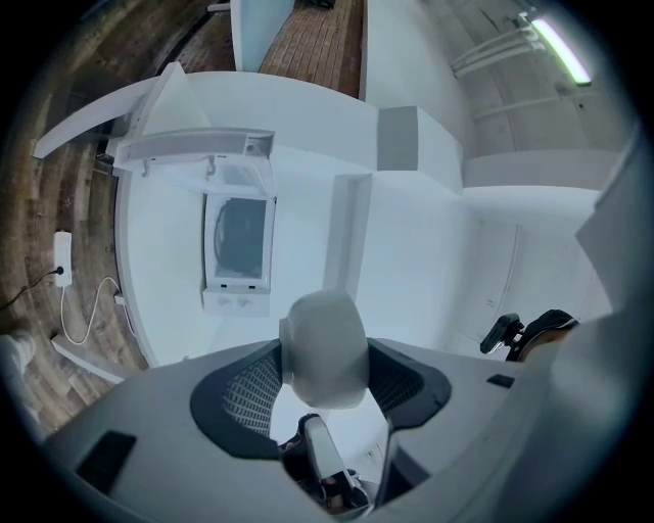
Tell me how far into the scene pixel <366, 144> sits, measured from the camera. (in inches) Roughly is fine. 25 inches or so.
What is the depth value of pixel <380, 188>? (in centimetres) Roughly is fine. It's 74 centimetres away.
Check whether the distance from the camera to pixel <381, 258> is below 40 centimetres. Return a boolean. false
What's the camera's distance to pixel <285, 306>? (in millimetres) 877 millimetres.
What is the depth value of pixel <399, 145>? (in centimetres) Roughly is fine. Approximately 60 centimetres.
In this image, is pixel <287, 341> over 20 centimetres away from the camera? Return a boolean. false
